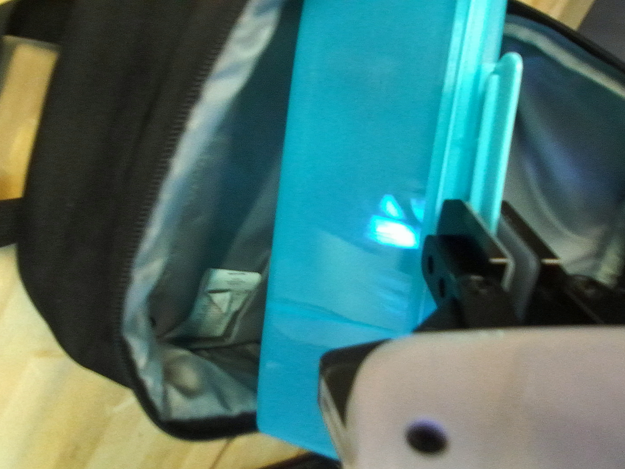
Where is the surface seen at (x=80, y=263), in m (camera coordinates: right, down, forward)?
(-0.117, 0.015, 0.226)

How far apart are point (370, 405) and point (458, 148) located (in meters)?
0.113

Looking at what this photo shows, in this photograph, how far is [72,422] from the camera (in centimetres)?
32.7

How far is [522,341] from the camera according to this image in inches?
3.58

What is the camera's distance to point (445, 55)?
0.541 ft

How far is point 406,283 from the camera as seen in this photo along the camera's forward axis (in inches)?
6.91

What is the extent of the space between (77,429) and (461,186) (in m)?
0.325

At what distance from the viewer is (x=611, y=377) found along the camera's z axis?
7.9 cm

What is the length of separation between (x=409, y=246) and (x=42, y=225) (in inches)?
7.06

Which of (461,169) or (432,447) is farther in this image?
(461,169)

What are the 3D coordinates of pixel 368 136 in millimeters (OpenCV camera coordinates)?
(21, -38, 177)

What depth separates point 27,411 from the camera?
294 millimetres

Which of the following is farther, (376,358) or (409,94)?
(409,94)

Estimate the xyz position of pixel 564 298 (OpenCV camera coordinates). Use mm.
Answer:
(64, 16, 119)

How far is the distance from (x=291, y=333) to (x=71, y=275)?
0.402 feet

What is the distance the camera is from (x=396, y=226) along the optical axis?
176 mm

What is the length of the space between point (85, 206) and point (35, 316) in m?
0.093

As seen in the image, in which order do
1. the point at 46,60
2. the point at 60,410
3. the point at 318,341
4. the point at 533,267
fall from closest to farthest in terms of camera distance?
the point at 533,267 < the point at 318,341 < the point at 46,60 < the point at 60,410

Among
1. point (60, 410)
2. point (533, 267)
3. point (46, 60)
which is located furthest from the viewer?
point (60, 410)

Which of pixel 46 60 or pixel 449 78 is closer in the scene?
pixel 449 78

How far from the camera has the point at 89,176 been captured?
0.217 m

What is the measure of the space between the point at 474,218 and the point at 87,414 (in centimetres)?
31.6

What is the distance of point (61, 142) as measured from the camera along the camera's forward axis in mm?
215
